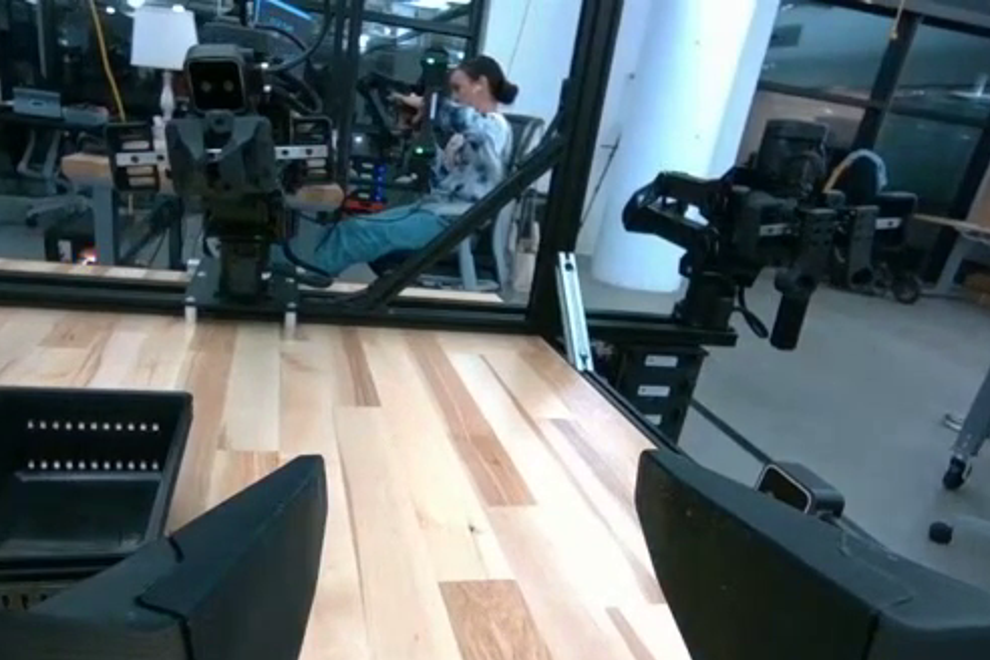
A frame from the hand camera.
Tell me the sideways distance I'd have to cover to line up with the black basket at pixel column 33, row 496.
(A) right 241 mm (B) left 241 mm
B
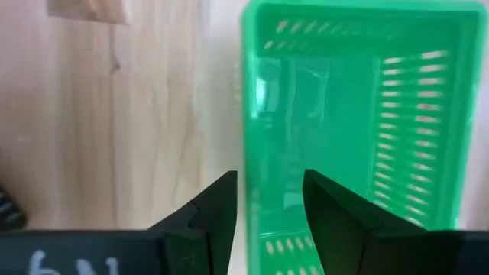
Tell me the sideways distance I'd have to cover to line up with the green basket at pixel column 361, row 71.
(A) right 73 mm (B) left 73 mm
A
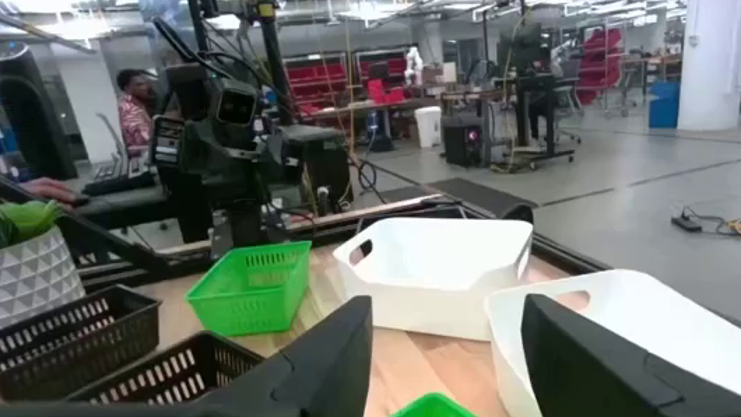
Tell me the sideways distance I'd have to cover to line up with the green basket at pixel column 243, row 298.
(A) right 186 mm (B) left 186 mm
B
